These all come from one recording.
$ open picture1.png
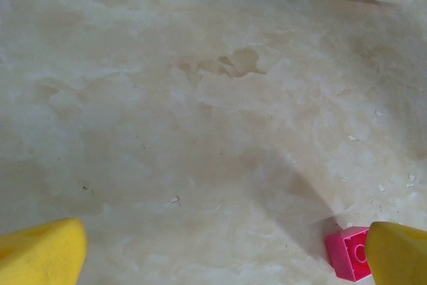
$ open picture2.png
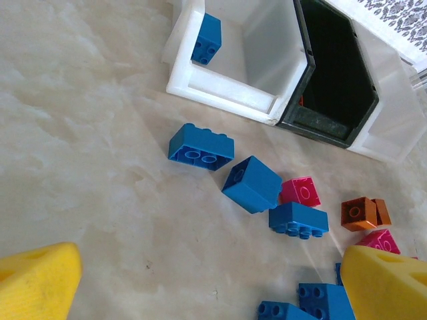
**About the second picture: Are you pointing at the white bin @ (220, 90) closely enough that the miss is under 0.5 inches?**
nope

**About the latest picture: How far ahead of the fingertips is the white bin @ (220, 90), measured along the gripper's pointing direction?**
6.8 inches

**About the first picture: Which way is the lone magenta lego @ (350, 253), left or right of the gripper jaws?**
right

